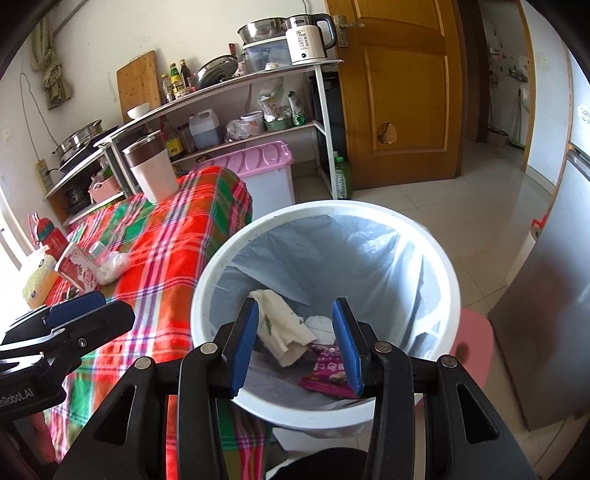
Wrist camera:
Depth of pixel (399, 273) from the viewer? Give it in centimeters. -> 23.8 cm
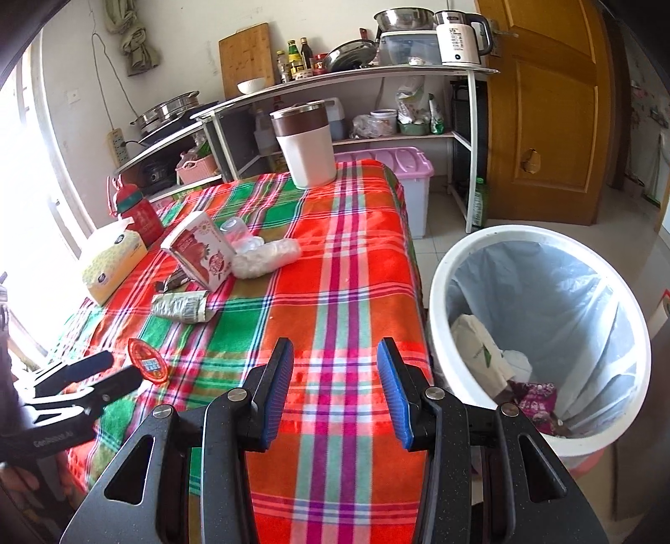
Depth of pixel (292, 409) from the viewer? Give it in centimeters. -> 14.9 cm
